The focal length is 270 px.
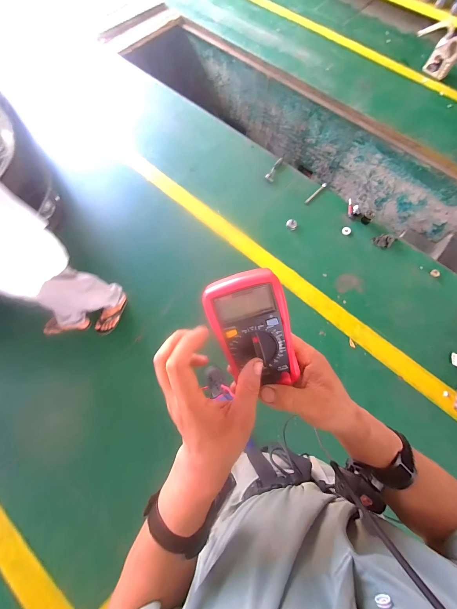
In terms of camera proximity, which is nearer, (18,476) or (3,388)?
(18,476)

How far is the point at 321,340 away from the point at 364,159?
184.6 cm

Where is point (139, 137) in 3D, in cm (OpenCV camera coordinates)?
(-66.7, -125.4, 200.9)

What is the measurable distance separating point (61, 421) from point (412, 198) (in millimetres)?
3084

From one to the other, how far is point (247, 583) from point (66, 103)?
2.866m

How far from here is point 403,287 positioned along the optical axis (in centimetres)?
161.8

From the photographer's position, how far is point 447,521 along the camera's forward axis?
0.309 metres

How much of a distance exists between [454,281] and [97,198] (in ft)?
7.171

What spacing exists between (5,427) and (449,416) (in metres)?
2.302

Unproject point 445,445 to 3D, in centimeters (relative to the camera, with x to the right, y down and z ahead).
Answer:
(109.5, 71.0, 134.7)

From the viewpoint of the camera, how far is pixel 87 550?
1238 mm

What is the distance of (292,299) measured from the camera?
1612 mm

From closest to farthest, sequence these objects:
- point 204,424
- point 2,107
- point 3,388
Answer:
1. point 204,424
2. point 2,107
3. point 3,388

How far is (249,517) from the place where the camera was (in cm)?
37.2

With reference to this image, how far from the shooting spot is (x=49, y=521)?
1258 millimetres

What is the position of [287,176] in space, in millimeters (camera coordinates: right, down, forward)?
(408, -891, 1860)

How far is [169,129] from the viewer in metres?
2.085

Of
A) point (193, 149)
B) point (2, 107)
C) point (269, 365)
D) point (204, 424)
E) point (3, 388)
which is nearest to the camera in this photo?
point (204, 424)

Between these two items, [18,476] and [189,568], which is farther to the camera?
[18,476]

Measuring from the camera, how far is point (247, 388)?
0.842ft

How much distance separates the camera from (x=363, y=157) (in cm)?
238.0

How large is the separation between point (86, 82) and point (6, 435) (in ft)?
8.391

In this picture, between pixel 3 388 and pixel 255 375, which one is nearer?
pixel 255 375
